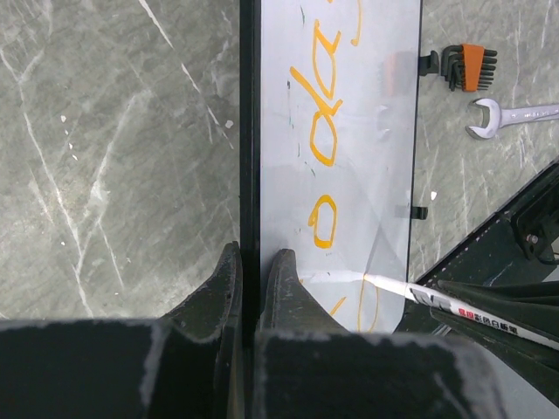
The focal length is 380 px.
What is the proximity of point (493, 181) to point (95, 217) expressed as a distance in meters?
0.44

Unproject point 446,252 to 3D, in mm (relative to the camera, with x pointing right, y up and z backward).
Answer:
(197, -51, -441)

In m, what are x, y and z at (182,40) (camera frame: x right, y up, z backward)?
(-0.078, 0.138, -0.306)

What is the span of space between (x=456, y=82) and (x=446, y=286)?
279mm

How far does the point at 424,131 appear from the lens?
410mm

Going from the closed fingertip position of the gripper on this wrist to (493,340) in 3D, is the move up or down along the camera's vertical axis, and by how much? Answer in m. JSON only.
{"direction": "down", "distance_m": 0.050}

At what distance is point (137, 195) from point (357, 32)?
20.4cm

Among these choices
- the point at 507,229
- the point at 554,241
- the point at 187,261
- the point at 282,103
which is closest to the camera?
the point at 282,103

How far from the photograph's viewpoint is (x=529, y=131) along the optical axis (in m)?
0.47

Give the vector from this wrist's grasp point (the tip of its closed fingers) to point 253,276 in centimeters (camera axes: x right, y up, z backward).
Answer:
(-0.1, -0.1, 4.0)

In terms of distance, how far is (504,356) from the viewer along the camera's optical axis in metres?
0.19

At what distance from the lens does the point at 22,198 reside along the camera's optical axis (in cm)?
27.6

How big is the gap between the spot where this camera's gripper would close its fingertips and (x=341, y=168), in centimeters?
8.4

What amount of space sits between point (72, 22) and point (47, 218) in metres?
0.15

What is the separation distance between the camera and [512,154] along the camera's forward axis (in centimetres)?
46.5

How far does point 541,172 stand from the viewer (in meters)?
0.49

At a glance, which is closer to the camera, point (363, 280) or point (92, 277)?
point (363, 280)

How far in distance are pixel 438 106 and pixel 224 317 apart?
0.40 m

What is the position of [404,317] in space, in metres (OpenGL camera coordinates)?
(0.141, -0.122, -0.423)

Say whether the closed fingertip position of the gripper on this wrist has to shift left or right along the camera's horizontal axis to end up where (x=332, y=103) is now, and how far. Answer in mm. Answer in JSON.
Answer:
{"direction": "right", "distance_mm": 33}

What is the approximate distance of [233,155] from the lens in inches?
13.07

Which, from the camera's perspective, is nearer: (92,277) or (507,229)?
(92,277)

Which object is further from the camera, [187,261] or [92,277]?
[187,261]

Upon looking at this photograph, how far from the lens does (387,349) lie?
1.32 inches

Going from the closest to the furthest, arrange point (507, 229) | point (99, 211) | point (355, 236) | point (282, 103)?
point (282, 103) < point (355, 236) < point (99, 211) < point (507, 229)

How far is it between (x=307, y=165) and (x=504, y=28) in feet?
1.35

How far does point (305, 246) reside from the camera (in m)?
0.17
